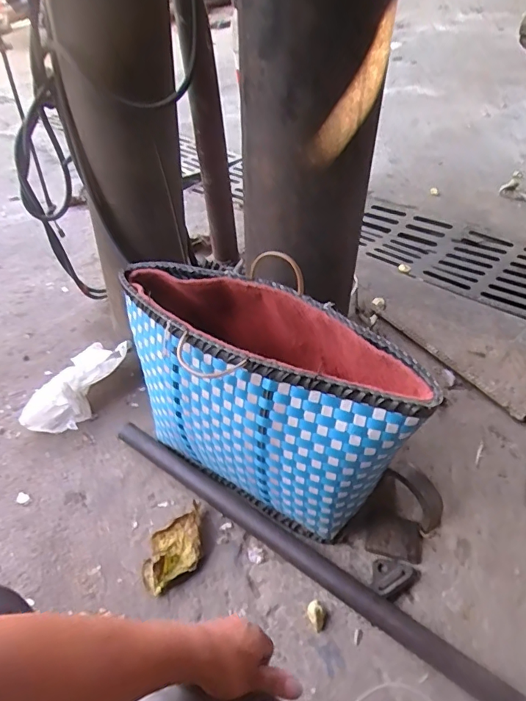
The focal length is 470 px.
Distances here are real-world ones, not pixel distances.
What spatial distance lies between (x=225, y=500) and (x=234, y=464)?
14.2 cm

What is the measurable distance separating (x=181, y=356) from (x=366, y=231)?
48.81 inches

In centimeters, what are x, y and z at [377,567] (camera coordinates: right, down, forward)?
(19.8, 37.4, 81.9)

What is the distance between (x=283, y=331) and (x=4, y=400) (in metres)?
0.742

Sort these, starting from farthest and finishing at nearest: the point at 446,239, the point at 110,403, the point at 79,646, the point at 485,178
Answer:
the point at 485,178, the point at 446,239, the point at 110,403, the point at 79,646

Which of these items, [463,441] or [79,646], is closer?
[79,646]

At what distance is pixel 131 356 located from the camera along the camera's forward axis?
1.260 meters

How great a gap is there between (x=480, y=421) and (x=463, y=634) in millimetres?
449

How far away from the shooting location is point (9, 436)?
3.571 ft

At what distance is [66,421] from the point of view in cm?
107.5

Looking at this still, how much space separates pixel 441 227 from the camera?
177.8 centimetres

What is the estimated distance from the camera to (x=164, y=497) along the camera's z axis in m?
0.950

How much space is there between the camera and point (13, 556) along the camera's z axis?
0.875 meters

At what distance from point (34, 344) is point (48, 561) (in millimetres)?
674

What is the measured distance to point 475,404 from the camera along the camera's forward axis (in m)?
1.079

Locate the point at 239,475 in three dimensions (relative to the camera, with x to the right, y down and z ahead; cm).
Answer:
(-4.1, 22.4, 84.9)

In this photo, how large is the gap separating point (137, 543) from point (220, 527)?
0.155 metres

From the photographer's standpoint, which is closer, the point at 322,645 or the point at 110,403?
the point at 322,645

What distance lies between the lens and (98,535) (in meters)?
0.898

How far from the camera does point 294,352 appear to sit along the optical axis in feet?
3.075

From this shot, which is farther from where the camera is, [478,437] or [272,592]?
[478,437]

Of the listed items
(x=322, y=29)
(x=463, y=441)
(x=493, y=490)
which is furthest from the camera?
(x=463, y=441)

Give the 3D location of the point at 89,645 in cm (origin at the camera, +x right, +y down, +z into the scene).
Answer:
(-12.0, 20.4, 32.8)
